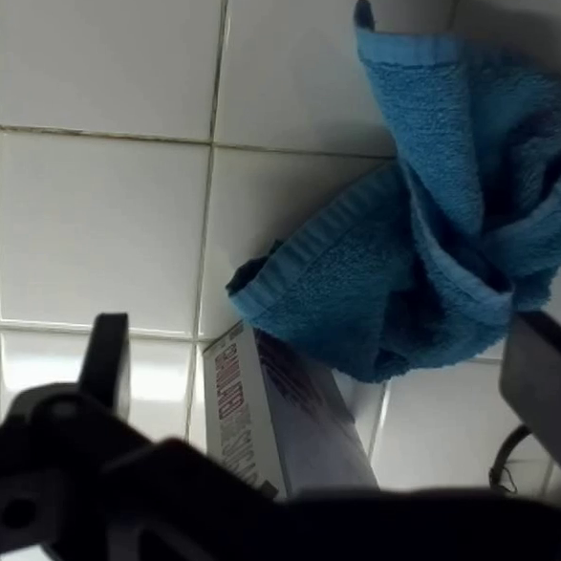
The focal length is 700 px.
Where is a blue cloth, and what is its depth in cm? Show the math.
Pixel: (453, 208)
Endpoints: (385, 378), (530, 63)
Size in the image = √((530 - 385)² + (378 - 63)²) = 347 px
Real size ≈ 16.4 cm
Distance from the camera = focal length × real size / size in the image = 700 × 16.4 / 347 = 33.1 cm
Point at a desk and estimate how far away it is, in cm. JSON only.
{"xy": [97, 226], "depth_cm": 37.4}
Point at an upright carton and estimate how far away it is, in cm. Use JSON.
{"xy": [244, 408], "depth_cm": 29.8}
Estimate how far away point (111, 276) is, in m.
0.383
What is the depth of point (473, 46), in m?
0.328
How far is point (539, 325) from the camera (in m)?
0.146
